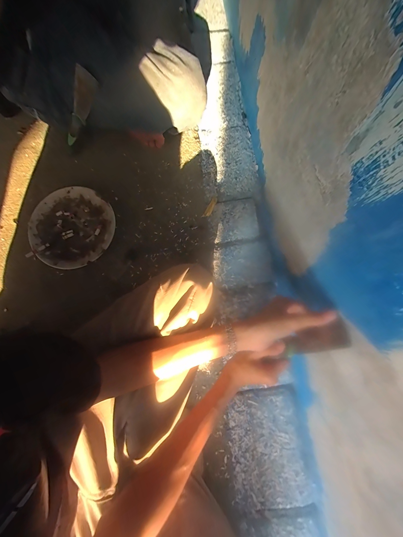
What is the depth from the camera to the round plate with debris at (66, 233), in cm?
50.2
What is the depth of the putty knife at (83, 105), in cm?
46.5
